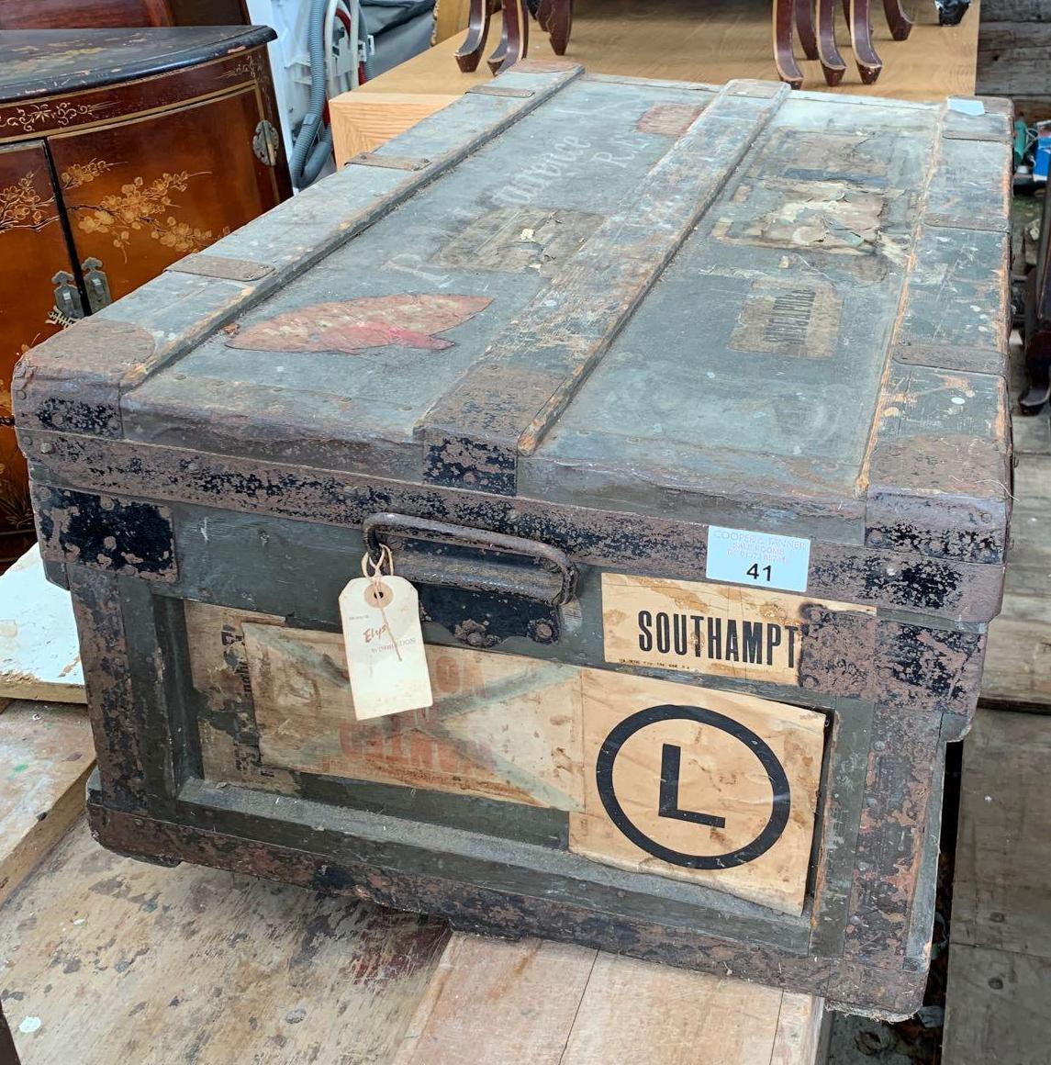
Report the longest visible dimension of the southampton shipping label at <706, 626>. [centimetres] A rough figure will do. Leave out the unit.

15

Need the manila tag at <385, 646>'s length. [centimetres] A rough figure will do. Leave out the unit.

8

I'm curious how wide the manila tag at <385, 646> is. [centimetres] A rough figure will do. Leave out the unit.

5

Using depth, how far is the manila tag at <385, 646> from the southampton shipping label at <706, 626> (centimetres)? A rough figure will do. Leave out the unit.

19

